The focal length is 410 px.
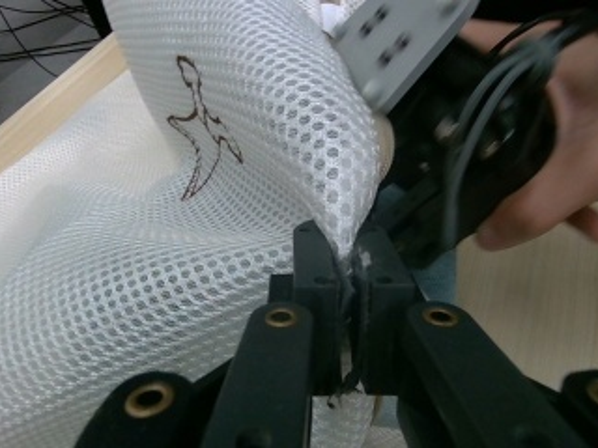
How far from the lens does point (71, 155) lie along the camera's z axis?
1.009 ft

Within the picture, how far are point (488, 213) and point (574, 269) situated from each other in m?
0.16

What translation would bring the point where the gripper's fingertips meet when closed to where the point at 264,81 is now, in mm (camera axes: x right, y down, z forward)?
(-21, -51, 10)

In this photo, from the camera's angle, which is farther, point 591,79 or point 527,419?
point 591,79

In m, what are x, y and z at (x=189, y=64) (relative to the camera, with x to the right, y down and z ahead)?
(-0.045, -0.066, 0.167)

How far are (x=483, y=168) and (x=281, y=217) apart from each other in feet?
0.24

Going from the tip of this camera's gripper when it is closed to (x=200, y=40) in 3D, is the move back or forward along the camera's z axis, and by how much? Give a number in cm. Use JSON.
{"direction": "forward", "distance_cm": 4.3}

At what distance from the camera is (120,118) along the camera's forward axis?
33.6 cm

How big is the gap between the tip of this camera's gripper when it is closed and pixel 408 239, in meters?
0.08

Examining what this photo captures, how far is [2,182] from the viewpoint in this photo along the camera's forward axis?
0.30 m

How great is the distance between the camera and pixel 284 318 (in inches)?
2.85

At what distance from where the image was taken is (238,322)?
11.5 centimetres

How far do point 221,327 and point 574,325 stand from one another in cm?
24.3

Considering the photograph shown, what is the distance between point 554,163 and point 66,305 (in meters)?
0.18

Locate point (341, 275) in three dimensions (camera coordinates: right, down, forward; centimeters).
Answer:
(1.0, 1.2, 9.2)

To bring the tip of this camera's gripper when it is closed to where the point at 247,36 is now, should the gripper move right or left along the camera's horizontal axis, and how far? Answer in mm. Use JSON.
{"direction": "left", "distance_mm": 28}

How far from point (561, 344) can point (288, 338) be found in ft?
0.82

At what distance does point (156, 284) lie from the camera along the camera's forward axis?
0.393ft

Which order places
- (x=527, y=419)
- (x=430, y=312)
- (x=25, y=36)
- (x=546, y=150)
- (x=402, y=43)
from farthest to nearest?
(x=25, y=36), (x=546, y=150), (x=402, y=43), (x=430, y=312), (x=527, y=419)

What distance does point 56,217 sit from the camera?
0.28 m

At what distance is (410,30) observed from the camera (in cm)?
12.1

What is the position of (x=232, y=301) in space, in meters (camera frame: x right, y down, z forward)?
(-0.018, 0.022, 0.113)

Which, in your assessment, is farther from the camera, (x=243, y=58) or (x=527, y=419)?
(x=243, y=58)

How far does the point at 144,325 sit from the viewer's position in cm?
11.8

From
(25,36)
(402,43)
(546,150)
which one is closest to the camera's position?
(402,43)
